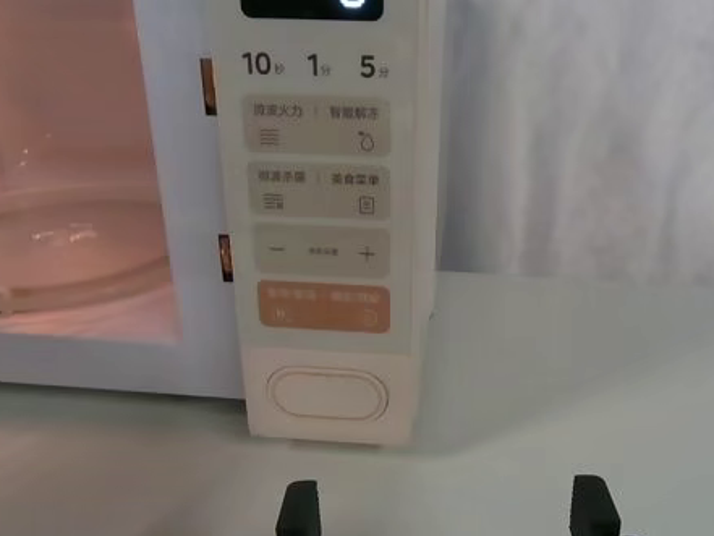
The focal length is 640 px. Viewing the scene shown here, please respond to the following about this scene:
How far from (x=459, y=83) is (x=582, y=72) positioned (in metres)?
0.106

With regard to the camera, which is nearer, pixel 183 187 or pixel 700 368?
pixel 183 187

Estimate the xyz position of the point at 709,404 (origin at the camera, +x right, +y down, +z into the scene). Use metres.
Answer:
(0.210, 0.081, 0.358)

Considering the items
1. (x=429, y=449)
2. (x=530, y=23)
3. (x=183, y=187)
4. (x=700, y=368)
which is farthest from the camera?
(x=530, y=23)

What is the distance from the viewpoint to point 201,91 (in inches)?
10.13

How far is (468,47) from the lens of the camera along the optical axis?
546 mm

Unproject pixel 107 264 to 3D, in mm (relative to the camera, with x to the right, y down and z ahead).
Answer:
(-158, -2, 422)

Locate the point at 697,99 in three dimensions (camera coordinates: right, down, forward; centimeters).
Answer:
(29.6, -14.7, 53.2)

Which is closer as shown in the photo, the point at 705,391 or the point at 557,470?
the point at 557,470

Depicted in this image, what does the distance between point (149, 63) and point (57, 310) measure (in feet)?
0.599

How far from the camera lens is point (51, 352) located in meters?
0.354

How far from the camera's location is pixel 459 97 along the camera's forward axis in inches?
22.19

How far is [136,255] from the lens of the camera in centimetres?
43.5

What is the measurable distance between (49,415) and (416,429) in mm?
202

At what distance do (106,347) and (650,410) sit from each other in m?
0.304

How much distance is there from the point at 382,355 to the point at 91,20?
399 millimetres

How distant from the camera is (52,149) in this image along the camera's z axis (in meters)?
0.570

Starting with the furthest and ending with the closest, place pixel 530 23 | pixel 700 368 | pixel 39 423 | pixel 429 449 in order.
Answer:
pixel 530 23
pixel 700 368
pixel 39 423
pixel 429 449

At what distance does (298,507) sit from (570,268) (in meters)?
0.499

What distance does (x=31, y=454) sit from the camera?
0.333m

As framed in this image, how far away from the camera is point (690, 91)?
1.742ft

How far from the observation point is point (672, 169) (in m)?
0.558

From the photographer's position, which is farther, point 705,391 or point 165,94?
point 705,391
